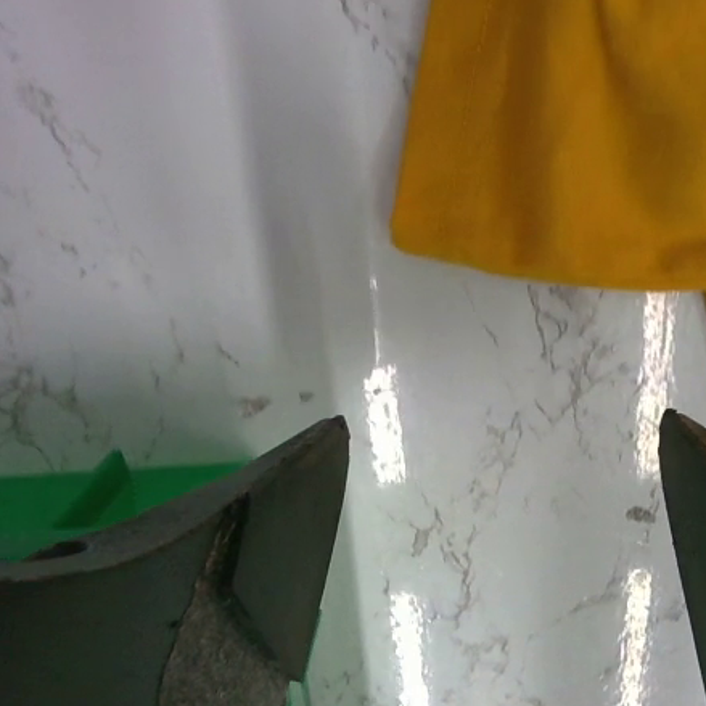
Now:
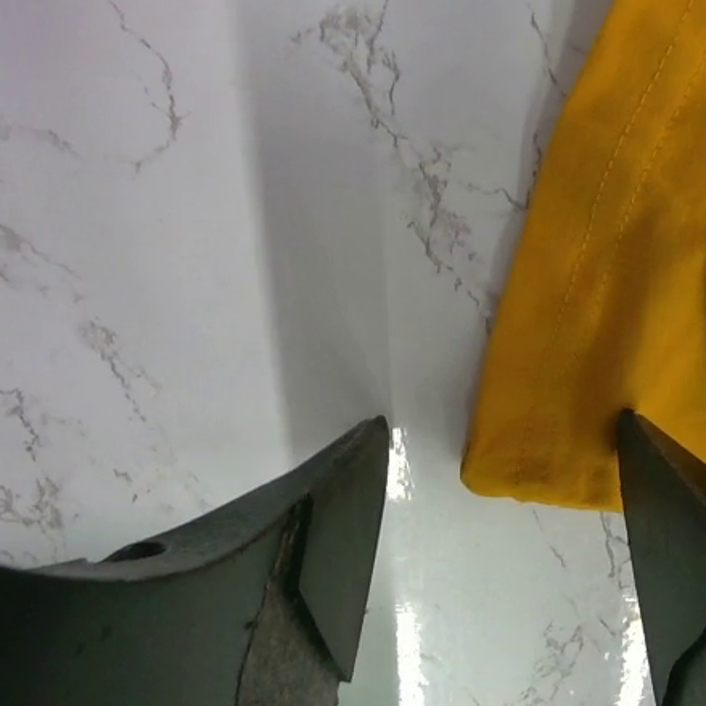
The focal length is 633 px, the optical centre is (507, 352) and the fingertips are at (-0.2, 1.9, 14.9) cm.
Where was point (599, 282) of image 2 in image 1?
[505, 28]
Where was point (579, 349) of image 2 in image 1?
[495, 105]
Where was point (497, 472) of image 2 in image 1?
[421, 228]
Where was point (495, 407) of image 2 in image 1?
[417, 164]
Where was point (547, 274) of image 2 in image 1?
[455, 27]
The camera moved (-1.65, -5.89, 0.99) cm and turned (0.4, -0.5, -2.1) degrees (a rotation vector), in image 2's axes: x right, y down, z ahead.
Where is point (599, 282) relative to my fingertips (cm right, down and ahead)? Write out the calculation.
In image 1: (505, 28)
Lens distortion: small
With the camera's turn undone = (505, 28) rotated by (-0.4, 0.5, 2.1) degrees = (522, 34)
Shift in y = 34 − 282 = -248 px
Pixels from centre = 34 − 352 = -318 px
Depth = (focal length × move down − pixels from centre × move ahead) / shift = (633 × (-5.89) − (-318) × 0.99) / (-248) = (-3728.37 − (-314.82)) / (-248) = -3413.55 / (-248) = 13.8 cm
Right of the camera = (x − centre x) × depth / focal length = (599 − 507) × 13.8 / 633 = 2.0 cm
Down from the camera = (y − centre y) × depth / focal length = (282 − 352) × 13.8 / 633 = -1.5 cm
Offset = (right, down, depth) − fingertips = (2.0, -1.5, 13.8) − (-0.2, 1.9, 14.9) = (2.2, -3.4, -1.1) cm
Would closing now pinch that exact spot? no
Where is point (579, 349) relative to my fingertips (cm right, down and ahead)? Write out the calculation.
In image 1: (495, 105)
Lens distortion: small
With the camera's turn undone = (495, 105) rotated by (-0.4, 0.5, 2.1) degrees = (510, 110)
Shift in y = 110 − 349 = -239 px
Pixels from centre = 110 − 352 = -242 px
Depth = (focal length × move down − pixels from centre × move ahead) / shift = (633 × (-5.89) − (-242) × 0.99) / (-239) = (-3728.37 − (-239.58)) / (-239) = -3488.79 / (-239) = 14.6 cm
Right of the camera = (x − centre x) × depth / focal length = (579 − 507) × 14.6 / 633 = 1.7 cm
Down from the camera = (y − centre y) × depth / focal length = (349 − 352) × 14.6 / 633 = -0.1 cm
Offset = (right, down, depth) − fingertips = (1.7, -0.1, 14.6) − (-0.2, 1.9, 14.9) = (1.9, -2.0, -0.3) cm
Would closing now pinch that exact spot? maybe
